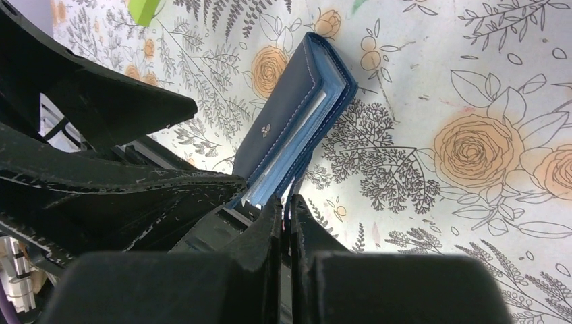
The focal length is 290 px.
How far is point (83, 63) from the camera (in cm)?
16.9
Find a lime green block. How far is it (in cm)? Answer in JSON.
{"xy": [139, 15], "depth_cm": 29.2}
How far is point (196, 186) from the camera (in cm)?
14.2
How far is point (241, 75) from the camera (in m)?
0.24
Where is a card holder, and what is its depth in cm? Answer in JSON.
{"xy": [314, 91], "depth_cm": 13.8}
